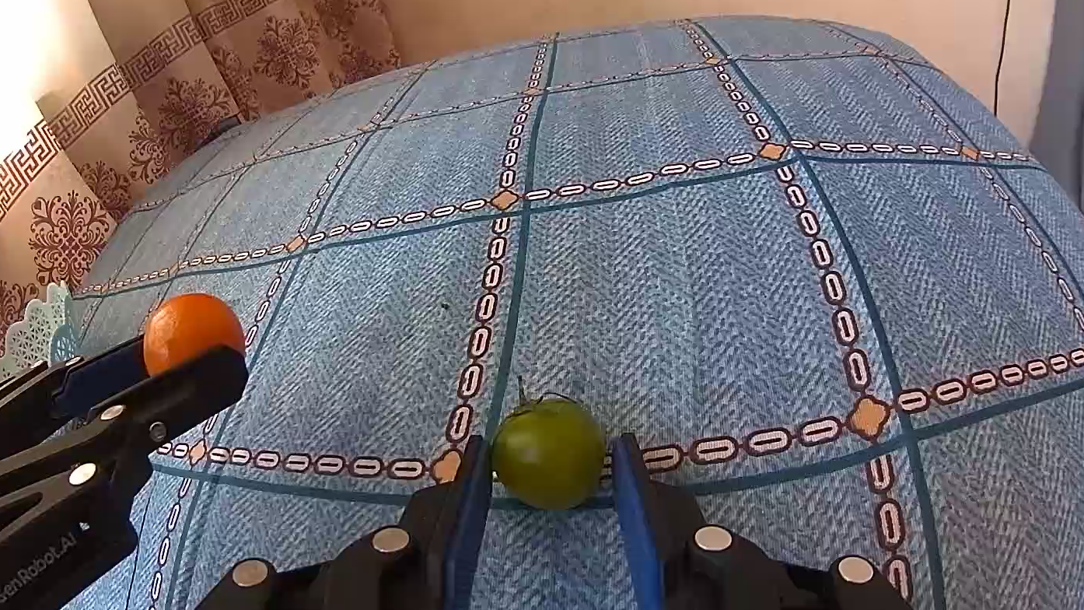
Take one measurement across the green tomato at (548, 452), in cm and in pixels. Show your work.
Actual size ≈ 2.8 cm
Edge pixels: (548, 398), (548, 509)
Apparent size = 509 - 398 = 111 px
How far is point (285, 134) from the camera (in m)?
0.371
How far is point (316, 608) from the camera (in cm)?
6.1
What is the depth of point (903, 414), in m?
0.110
